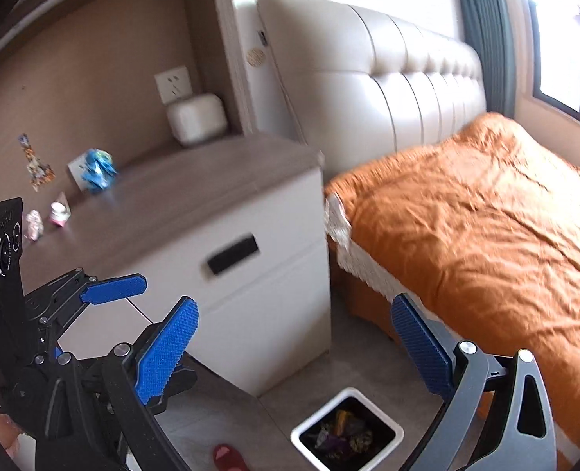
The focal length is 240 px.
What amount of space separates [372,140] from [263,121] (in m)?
0.319

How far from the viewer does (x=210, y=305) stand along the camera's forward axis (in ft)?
1.140

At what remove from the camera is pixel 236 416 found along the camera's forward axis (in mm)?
682

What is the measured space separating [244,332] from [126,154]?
1.712 ft

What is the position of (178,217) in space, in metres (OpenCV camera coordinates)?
(-0.124, -0.020, 0.248)

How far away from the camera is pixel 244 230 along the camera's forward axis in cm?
31.5

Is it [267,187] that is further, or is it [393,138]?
[393,138]

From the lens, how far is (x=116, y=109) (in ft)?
1.355

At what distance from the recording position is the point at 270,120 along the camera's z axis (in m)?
0.620

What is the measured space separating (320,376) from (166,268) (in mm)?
743

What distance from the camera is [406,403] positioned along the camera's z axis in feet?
2.036

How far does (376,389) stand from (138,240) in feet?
2.830

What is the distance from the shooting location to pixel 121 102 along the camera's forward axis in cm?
41.1

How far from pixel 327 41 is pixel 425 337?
665mm

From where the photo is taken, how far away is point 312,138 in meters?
0.607

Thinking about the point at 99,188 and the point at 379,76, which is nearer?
the point at 99,188

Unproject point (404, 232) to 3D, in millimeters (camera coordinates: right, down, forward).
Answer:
(281, -7, 542)

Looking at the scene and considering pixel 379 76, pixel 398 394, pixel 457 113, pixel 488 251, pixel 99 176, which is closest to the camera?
pixel 99 176

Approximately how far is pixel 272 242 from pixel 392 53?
0.732 m

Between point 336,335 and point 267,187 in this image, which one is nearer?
point 267,187

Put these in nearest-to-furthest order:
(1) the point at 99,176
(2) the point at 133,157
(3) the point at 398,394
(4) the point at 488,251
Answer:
1. (1) the point at 99,176
2. (4) the point at 488,251
3. (2) the point at 133,157
4. (3) the point at 398,394

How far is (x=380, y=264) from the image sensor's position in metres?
0.564

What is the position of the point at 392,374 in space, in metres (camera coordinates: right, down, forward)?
(0.377, 0.515, 0.721)
